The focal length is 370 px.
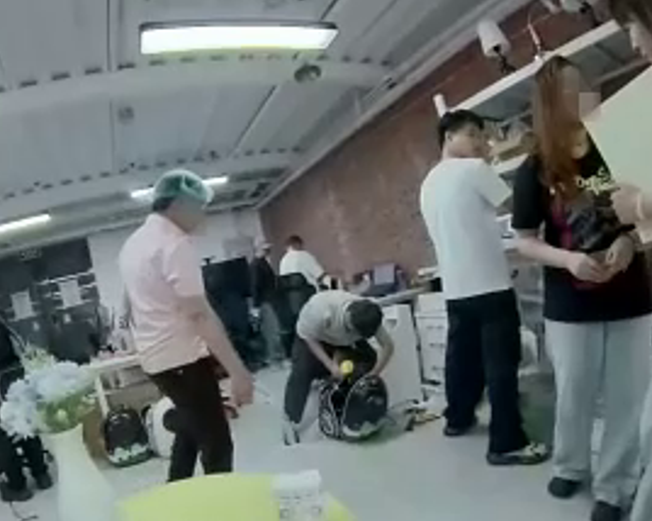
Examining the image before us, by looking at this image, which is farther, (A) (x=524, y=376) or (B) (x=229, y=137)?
(B) (x=229, y=137)

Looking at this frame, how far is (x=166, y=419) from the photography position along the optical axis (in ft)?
6.782

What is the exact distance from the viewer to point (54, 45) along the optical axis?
6.066 ft

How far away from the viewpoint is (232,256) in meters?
5.361

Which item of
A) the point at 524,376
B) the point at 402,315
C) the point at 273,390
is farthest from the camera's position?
the point at 273,390

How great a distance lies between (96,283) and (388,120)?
3.853m

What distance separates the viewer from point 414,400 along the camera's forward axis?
2684mm

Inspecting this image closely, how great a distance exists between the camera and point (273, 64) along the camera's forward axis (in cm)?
301.1

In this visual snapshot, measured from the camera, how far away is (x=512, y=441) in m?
1.628

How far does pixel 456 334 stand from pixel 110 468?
7.712 feet

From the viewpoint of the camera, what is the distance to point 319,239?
4969mm

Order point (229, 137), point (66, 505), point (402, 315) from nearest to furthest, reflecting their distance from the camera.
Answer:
point (66, 505)
point (402, 315)
point (229, 137)

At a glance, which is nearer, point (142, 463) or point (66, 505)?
point (66, 505)

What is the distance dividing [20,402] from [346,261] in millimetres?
4254

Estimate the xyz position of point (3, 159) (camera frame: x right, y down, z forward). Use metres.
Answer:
(-2.883, -1.161, 2.669)

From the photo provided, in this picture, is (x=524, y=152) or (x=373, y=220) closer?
(x=524, y=152)

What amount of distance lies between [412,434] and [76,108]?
344.1 cm

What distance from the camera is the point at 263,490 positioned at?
0.541 m

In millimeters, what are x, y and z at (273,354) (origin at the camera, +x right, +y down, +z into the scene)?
(-640, 1187, 4631)

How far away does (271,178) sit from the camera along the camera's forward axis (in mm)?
5520

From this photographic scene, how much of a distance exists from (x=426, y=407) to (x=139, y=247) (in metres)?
2.121

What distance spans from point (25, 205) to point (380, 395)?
426.2 centimetres

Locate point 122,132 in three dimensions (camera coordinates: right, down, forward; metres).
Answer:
(-1.846, -1.329, 3.227)
